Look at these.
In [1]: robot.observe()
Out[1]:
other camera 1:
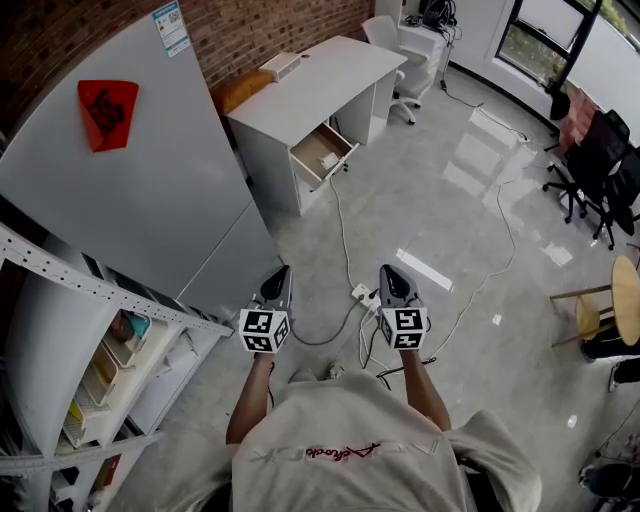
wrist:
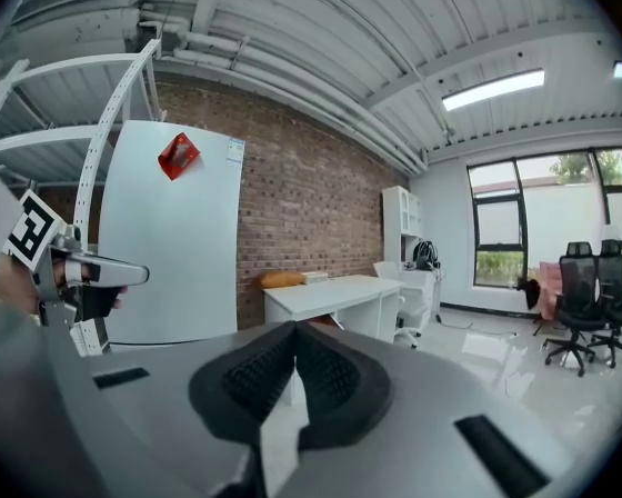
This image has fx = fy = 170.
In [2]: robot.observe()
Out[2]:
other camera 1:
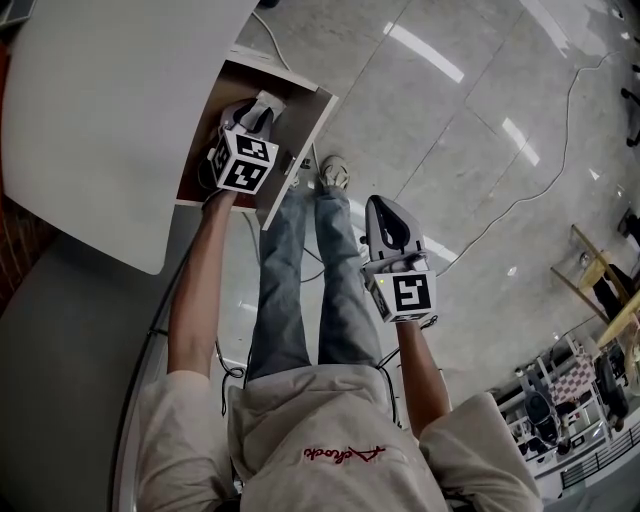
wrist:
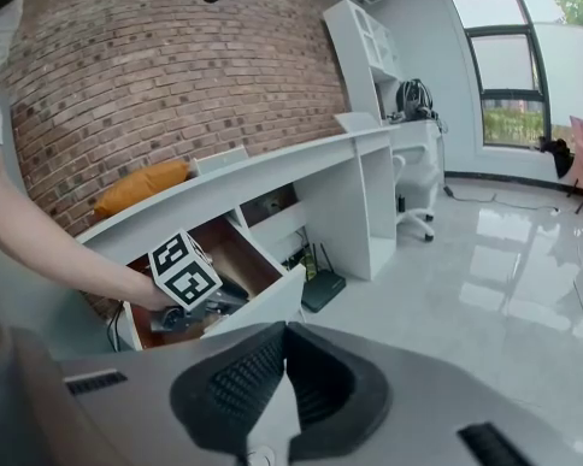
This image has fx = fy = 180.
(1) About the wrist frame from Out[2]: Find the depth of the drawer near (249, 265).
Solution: Its depth is about 0.47 m.
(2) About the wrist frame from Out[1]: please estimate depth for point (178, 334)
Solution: Around 0.50 m.
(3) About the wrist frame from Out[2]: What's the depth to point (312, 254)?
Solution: Estimated at 1.14 m.
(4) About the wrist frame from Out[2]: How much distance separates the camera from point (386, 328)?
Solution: About 0.68 m.
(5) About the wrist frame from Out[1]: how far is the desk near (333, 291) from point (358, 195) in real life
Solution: 1.36 m or so.
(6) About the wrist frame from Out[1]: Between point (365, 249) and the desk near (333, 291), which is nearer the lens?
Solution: The desk near (333, 291) is closer.
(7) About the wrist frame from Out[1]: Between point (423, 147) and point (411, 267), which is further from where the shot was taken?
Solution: It would be point (423, 147).
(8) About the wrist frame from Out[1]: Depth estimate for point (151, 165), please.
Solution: Depth: 0.41 m.
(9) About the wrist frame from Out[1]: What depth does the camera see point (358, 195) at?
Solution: About 2.03 m from the camera.
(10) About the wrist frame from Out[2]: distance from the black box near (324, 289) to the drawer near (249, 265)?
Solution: Best guess: 0.55 m.
